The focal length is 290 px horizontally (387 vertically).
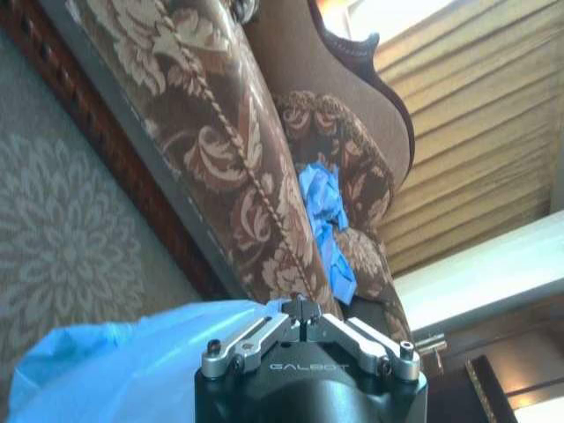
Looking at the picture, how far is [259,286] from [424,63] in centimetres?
203.4

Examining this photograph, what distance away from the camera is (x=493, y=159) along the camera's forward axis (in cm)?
259.8

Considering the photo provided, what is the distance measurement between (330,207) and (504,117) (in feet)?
6.686

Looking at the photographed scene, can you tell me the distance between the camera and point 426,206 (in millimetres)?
2846

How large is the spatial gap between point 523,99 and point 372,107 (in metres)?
1.616

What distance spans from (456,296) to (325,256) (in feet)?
5.952

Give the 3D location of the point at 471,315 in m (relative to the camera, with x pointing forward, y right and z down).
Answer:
(2.209, 1.430, 0.597)

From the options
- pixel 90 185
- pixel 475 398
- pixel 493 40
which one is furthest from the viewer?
pixel 493 40

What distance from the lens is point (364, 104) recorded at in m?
1.646

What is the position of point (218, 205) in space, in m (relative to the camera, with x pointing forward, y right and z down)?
(0.713, -0.170, -0.015)

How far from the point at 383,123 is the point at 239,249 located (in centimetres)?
128.1

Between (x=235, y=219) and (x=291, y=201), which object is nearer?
(x=235, y=219)

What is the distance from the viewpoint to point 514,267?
225.4 centimetres

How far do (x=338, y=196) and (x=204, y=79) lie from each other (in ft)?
3.033

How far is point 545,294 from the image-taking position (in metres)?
2.039

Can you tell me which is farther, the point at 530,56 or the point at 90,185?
the point at 530,56

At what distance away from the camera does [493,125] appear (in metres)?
2.441

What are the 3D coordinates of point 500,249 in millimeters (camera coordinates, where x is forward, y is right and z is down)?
(2404, 1802, 230)

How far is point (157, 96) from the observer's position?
1.906ft

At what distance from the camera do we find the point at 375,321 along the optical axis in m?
1.306

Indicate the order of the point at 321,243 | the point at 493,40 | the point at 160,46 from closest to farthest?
the point at 160,46, the point at 321,243, the point at 493,40

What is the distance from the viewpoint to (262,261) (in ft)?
2.666

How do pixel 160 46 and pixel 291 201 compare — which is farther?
pixel 291 201
